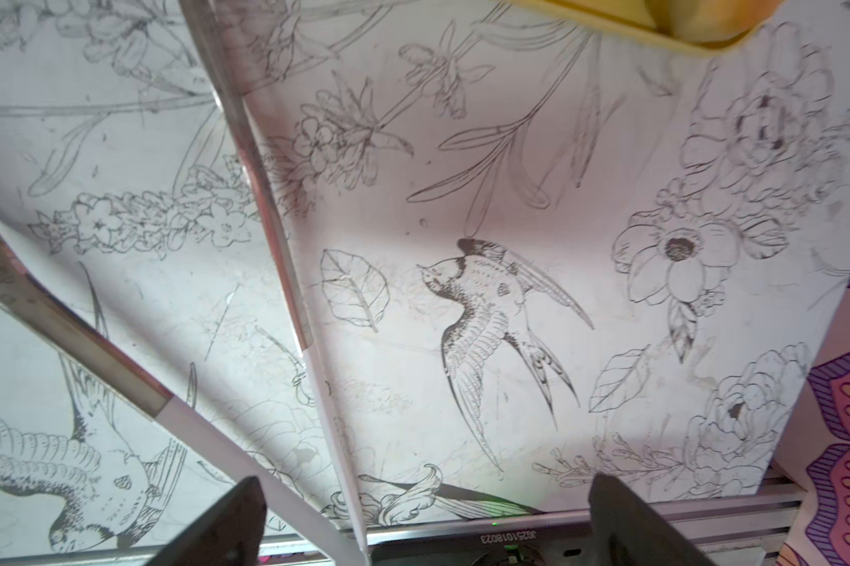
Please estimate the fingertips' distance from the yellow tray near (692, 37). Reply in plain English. The yellow tray near (692, 37) sits 223 mm from the gripper's fingertips.
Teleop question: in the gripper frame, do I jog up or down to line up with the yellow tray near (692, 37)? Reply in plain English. For pointing at the yellow tray near (692, 37), the required vertical shift in the gripper's frame is up.
